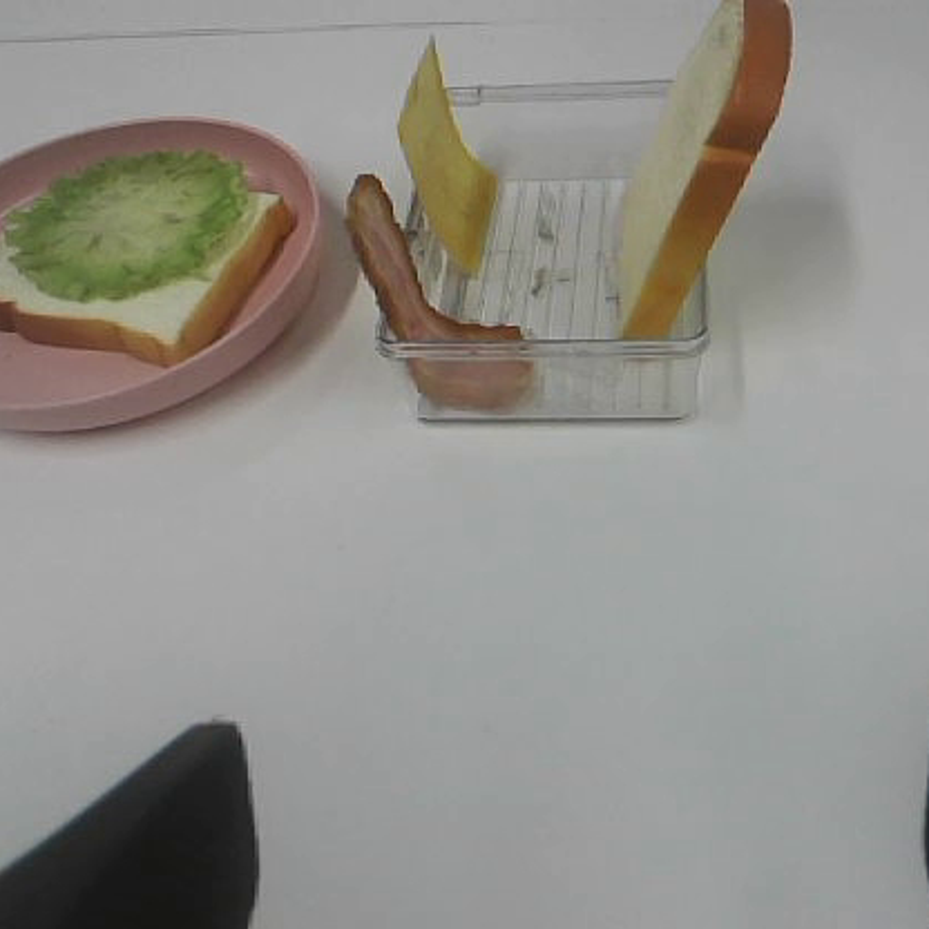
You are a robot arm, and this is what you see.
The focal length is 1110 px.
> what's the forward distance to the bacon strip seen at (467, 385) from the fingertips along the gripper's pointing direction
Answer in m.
0.346 meters
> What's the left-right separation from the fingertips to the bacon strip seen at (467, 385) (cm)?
left by 3.5 centimeters
